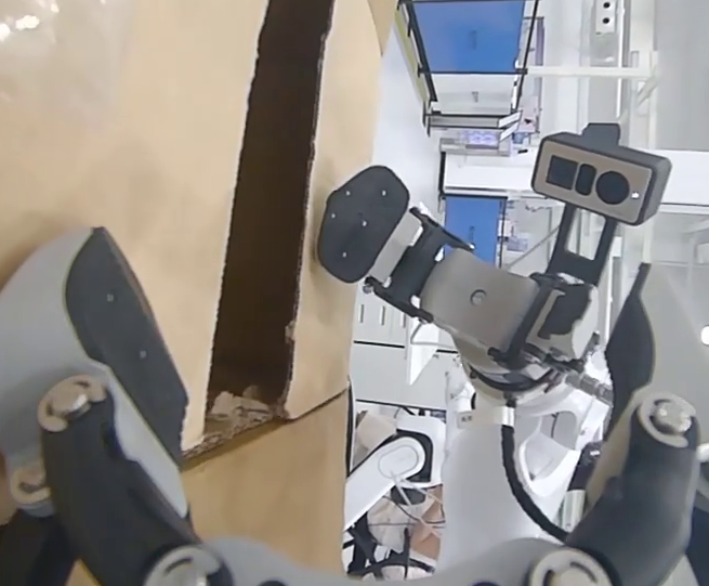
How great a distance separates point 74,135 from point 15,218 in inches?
0.88

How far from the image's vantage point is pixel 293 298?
9.56 inches

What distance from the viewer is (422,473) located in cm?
202.5

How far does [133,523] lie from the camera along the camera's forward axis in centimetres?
7.2

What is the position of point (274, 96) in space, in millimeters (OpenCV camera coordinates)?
(-38, -94, 242)

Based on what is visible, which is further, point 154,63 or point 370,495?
point 370,495

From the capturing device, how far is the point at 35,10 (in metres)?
0.094

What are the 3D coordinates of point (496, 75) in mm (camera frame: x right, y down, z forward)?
(1437, -2201, 4990)

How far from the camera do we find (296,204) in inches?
9.62

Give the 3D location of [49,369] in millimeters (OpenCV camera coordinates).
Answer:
(-47, 12, 82)

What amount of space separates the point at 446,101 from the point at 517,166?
1.174m

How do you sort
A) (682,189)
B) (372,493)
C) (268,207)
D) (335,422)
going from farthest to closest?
1. (682,189)
2. (372,493)
3. (335,422)
4. (268,207)

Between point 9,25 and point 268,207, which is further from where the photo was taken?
point 268,207

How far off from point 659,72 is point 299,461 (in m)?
6.857

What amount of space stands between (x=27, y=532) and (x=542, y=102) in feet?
22.566

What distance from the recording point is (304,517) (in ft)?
0.891

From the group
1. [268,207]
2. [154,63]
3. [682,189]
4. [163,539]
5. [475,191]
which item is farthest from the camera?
[475,191]

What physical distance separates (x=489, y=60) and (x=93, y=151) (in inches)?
206.35

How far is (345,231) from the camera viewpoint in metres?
0.249

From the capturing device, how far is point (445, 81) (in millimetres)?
5267

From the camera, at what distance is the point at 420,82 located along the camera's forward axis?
17.105ft

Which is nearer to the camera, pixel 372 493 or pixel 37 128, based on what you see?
pixel 37 128

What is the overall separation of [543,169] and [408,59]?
4.698m
